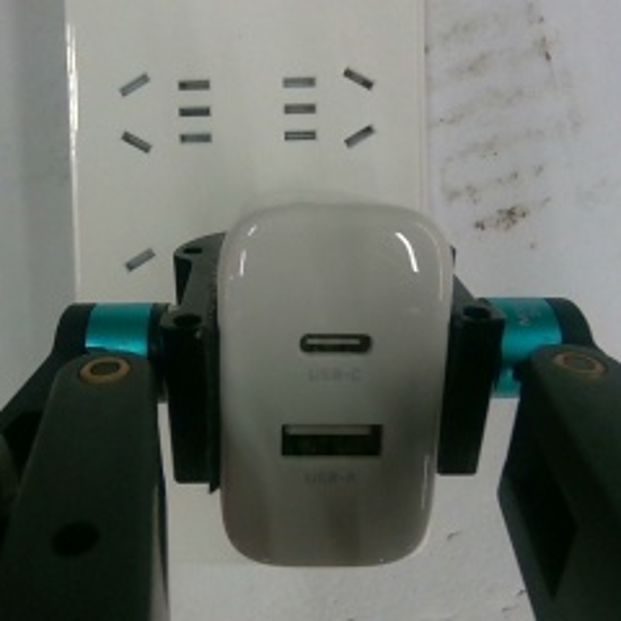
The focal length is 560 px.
Input: How long would the white charger at [327, 399] be if I held it up to a ruler?
Output: 2.3in
Input: Give your best guess for how wide the white charger at [327, 399] is.
Output: 1.3in
Input: How far away from the viewer does the white charger at [327, 399] sit?
Output: 3.4in
